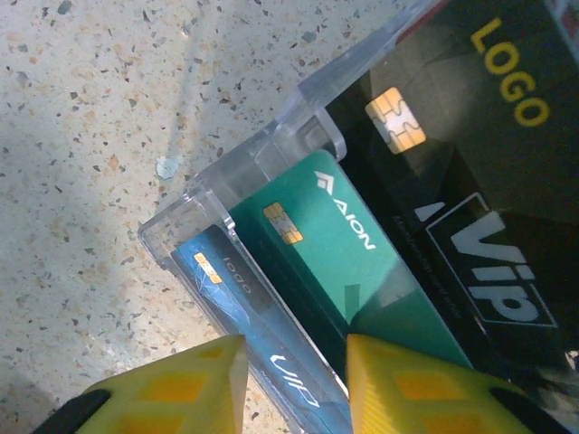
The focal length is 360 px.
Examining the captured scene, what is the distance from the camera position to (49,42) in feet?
0.40

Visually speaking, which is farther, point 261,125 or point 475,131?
point 261,125

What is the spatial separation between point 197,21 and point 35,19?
0.178ft

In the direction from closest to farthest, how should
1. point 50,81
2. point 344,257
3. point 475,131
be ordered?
point 475,131, point 344,257, point 50,81

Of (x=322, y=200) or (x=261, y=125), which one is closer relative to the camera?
(x=322, y=200)

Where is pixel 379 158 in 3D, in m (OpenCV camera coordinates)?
(0.018, -0.012, 0.070)

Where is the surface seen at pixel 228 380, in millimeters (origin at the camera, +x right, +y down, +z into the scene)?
(-12, 31, 69)

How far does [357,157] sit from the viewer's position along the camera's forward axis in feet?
0.24

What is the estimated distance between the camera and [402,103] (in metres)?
0.06

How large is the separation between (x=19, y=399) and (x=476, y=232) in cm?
16.0

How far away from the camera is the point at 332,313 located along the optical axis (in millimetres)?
86

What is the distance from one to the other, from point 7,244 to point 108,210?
0.120 ft

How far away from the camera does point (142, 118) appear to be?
127 millimetres

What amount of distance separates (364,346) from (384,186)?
3.6 cm

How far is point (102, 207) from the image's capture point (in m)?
0.13

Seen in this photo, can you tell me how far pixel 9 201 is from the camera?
123 mm

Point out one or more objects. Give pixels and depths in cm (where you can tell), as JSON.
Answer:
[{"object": "teal card", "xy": [344, 245], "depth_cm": 7.3}, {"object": "clear tray", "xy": [272, 154]}, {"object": "blue card", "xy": [245, 308]}, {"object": "black card", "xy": [470, 181], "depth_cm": 6.0}]

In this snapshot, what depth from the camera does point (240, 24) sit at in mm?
128
